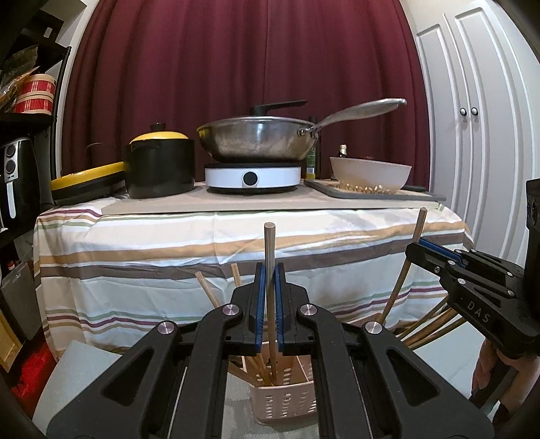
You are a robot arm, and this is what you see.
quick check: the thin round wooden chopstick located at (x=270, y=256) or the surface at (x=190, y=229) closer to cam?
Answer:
thin round wooden chopstick located at (x=270, y=256)
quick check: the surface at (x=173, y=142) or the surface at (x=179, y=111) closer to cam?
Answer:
surface at (x=173, y=142)
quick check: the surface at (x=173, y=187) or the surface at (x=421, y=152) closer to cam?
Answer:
surface at (x=173, y=187)
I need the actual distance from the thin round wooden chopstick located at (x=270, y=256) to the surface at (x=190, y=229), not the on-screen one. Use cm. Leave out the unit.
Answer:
27.8
